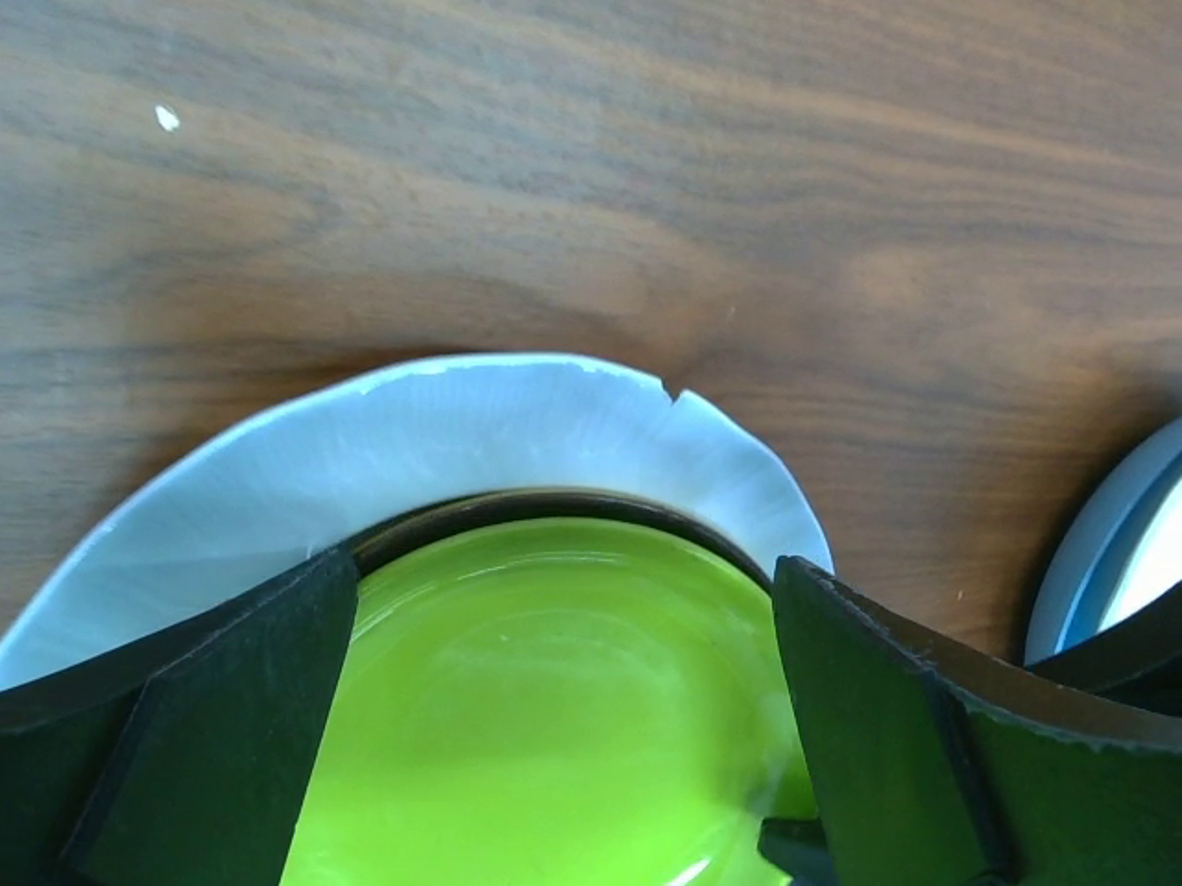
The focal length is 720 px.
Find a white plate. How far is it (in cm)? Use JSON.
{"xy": [375, 447], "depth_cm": 13.5}
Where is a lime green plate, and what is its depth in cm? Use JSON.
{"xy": [560, 706], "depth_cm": 19.2}
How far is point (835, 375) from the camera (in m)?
0.232
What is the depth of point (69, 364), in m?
0.144
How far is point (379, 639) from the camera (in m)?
0.163
